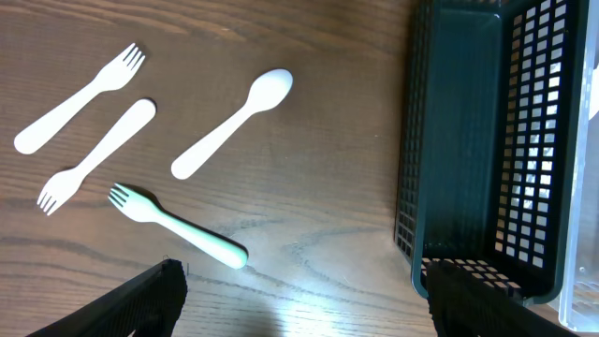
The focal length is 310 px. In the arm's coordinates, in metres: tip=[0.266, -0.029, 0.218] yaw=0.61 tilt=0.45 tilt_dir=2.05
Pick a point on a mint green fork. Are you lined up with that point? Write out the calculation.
Mint green fork: pixel (136, 206)
Spot straight below the gripper: (287, 197)
Offset right in the image ≈ -0.154 m
Offset up in the image ≈ -0.009 m
Image right, in the arm's axes = (cos(yaw), sin(yaw)) = (cos(0.61), sin(0.61)) = (0.820, 0.573)
Image up, in the arm's axes = (-sin(yaw), cos(yaw)) = (-0.573, 0.820)
Move = offset right × image right + offset up × image up = -0.154 × (0.820, 0.573) + (-0.009) × (-0.573, 0.820) = (-0.121, -0.096) m
Goal = tip + move = (0.266, -0.029) + (-0.121, -0.096) = (0.145, -0.125) m
Length of the move = √((-0.121)² + (-0.096)²) = 0.154 m
Lined up (within 0.02 m)? 0.154 ≥ 0.02, so no
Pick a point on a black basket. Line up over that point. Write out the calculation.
Black basket: pixel (498, 55)
Spot straight below the gripper: (287, 197)
Offset right in the image ≈ 0.226 m
Offset up in the image ≈ 0.154 m
Image right, in the arm's axes = (cos(yaw), sin(yaw)) = (cos(0.61), sin(0.61)) = (0.820, 0.573)
Image up, in the arm's axes = (-sin(yaw), cos(yaw)) = (-0.573, 0.820)
Move = offset right × image right + offset up × image up = 0.226 × (0.820, 0.573) + 0.154 × (-0.573, 0.820) = (0.097, 0.256) m
Goal = tip + move = (0.266, -0.029) + (0.097, 0.256) = (0.363, 0.227) m
Length of the move = √(0.097² + 0.256²) = 0.274 m
Already lined up (within 0.02 m)? 0.274 ≥ 0.02, so no
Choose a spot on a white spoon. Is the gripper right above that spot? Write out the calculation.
White spoon: pixel (271, 87)
Spot straight below the gripper: (287, 197)
Offset right in the image ≈ -0.017 m
Offset up in the image ≈ 0.114 m
Image right, in the arm's axes = (cos(yaw), sin(yaw)) = (cos(0.61), sin(0.61)) = (0.820, 0.573)
Image up, in the arm's axes = (-sin(yaw), cos(yaw)) = (-0.573, 0.820)
Move = offset right × image right + offset up × image up = -0.017 × (0.820, 0.573) + 0.114 × (-0.573, 0.820) = (-0.079, 0.084) m
Goal = tip + move = (0.266, -0.029) + (-0.079, 0.084) = (0.187, 0.055) m
Length of the move = √((-0.079)² + 0.084²) = 0.115 m
Lined up (within 0.02 m)? 0.115 ≥ 0.02, so no
